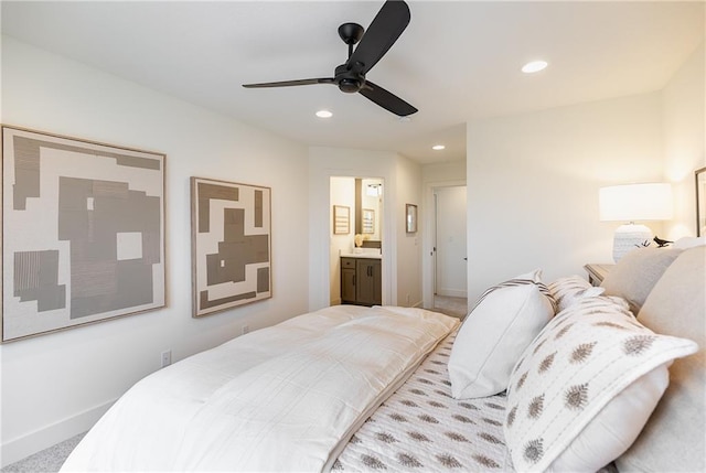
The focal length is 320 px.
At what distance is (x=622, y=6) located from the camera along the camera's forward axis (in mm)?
1632

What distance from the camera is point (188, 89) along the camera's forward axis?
259 centimetres

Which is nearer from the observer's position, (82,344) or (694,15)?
(694,15)

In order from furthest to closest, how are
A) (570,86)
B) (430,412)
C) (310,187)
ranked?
1. (310,187)
2. (570,86)
3. (430,412)

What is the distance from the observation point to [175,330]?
273 centimetres

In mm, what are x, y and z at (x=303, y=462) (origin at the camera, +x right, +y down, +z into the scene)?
(-121, 559, 802)

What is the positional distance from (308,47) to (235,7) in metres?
0.48

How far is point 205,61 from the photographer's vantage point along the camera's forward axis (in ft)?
7.04

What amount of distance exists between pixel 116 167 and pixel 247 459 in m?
2.31

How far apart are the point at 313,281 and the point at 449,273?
3196 millimetres

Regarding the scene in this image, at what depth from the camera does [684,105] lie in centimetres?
223

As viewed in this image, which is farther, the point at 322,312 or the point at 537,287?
the point at 322,312

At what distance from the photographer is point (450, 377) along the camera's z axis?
1229mm

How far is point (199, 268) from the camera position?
2871 millimetres

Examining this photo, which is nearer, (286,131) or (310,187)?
(286,131)

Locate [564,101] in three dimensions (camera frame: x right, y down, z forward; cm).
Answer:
(186, -119, 286)

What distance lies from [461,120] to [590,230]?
158cm

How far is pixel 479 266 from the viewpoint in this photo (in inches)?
132

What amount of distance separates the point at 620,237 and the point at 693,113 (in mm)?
888

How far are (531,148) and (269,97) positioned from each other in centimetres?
247

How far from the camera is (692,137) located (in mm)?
2129

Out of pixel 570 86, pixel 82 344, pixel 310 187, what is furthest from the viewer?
pixel 310 187

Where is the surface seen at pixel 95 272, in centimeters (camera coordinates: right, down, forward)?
(-173, 24, 218)
